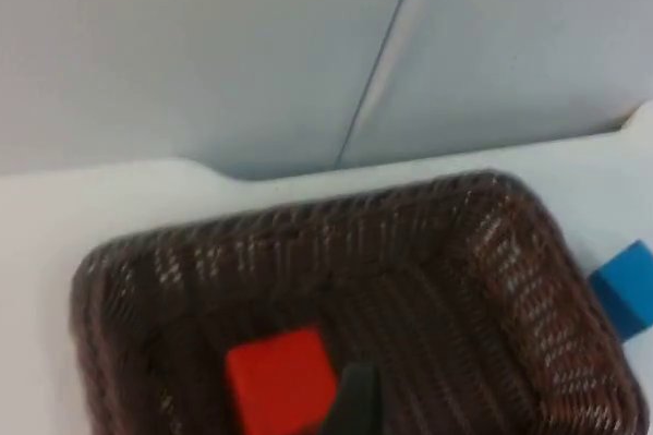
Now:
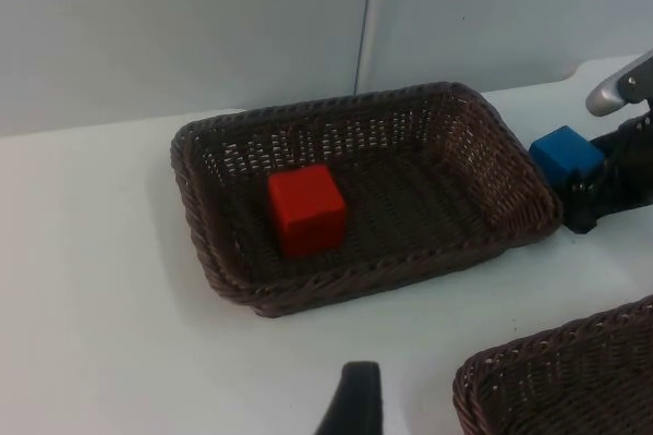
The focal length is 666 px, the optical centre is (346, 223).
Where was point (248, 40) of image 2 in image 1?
[204, 82]
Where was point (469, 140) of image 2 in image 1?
[512, 257]
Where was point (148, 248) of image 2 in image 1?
[34, 422]
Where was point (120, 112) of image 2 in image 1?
out of view
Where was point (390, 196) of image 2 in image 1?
[397, 338]
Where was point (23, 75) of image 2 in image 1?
out of view
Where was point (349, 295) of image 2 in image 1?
out of view
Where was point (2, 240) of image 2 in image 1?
out of view
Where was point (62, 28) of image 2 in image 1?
out of view
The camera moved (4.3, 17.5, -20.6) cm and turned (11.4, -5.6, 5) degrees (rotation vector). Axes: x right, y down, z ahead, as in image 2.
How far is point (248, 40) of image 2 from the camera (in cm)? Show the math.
Match in image 1: (204, 82)
Lens distortion: small
Without the rotation = (204, 82) rotated by (-11.4, 5.6, -5) degrees = (268, 227)
Shift in y = 227 - 40 = 187 px
Pixels from centre = 227 - 223 = 4 px
Depth = (focal length * move down - pixels from centre * move ahead) / shift = (666 * 17.5 - 4 * (-20.6)) / 187 = (11655 - (-82.4)) / 187 = 11737.4 / 187 = 62.8 cm
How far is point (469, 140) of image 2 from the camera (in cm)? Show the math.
Match in image 1: (512, 257)
Lens distortion: small
Without the rotation = (512, 257) rotated by (-11.4, 5.6, -5) degrees = (598, 377)
Shift in y = 377 - 140 = 237 px
Pixels from centre = 377 - 223 = 154 px
Depth = (focal length * move down - pixels from centre * move ahead) / shift = (666 * 17.5 - 154 * (-20.6)) / 237 = (11655 - (-3172.4)) / 237 = 14827.4 / 237 = 62.6 cm
